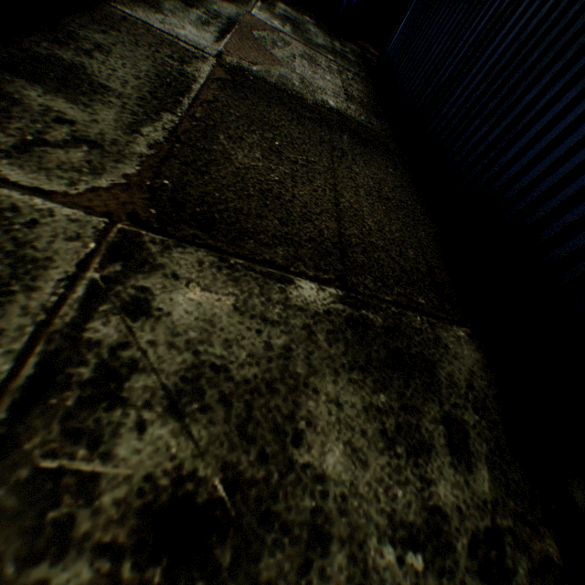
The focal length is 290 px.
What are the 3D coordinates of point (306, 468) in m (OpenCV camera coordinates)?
(0.09, 1.14, 1.89)

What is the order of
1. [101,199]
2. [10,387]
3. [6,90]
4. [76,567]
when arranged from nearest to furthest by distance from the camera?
[76,567] < [10,387] < [101,199] < [6,90]

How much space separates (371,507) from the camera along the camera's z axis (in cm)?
191

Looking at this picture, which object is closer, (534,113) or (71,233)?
(71,233)

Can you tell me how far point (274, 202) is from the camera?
3434mm

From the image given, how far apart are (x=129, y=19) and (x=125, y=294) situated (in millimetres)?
5353

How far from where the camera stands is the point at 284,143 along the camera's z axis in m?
4.39

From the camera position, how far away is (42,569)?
4.08 ft

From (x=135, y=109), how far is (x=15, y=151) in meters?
1.46

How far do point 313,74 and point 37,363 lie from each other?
8.14 meters

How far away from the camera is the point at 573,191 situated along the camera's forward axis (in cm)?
313

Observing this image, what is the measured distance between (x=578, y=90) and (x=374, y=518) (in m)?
4.96

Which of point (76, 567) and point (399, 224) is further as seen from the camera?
point (399, 224)

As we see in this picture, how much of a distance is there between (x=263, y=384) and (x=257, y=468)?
0.52 metres

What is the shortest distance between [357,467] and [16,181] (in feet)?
10.9

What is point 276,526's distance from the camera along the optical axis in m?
1.66

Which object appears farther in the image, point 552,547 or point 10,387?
point 552,547

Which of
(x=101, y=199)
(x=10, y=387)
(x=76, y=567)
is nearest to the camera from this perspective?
(x=76, y=567)

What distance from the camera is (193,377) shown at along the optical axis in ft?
6.36

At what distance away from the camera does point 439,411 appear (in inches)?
103

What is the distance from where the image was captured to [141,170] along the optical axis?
286 cm

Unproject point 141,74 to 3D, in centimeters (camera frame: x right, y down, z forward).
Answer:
(-201, -290, 389)

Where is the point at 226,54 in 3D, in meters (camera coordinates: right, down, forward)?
(-1.26, -4.52, 5.55)
